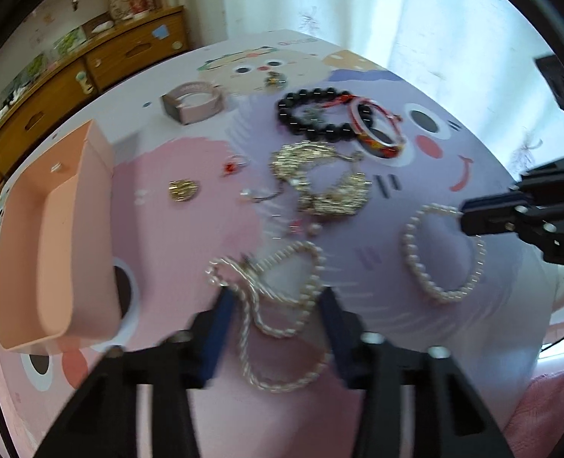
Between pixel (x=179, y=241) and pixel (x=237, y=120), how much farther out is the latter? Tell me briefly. 55 mm farther.
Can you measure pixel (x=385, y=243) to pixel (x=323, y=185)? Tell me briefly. 59 mm
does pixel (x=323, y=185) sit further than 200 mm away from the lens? no
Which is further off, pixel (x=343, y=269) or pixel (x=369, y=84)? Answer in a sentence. Pixel (x=369, y=84) is the more distant one.
